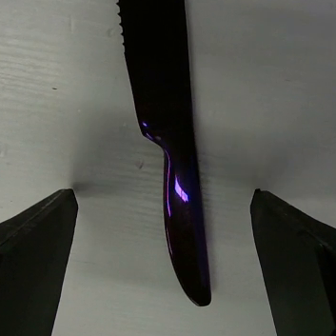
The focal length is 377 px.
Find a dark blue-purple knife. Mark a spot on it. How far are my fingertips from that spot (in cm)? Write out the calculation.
Where the fingertips would meet: pixel (161, 198), depth ~ 14.9 cm
Dark blue-purple knife: pixel (163, 101), depth ~ 12.6 cm
Forward = object depth - fingertip depth = 12.6 - 14.9 = -2.3 cm
Right of the fingertips ~ 0.1 cm
Down from the fingertips ~ -3.6 cm
Total distance = sqrt(forward**2 + right**2 + down**2) = sqrt((-2.3)**2 + 0.1**2 + (-3.6)**2) = 4.3 cm
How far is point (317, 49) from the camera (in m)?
0.12
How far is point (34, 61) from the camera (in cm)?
12.2
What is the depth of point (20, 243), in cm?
9.3
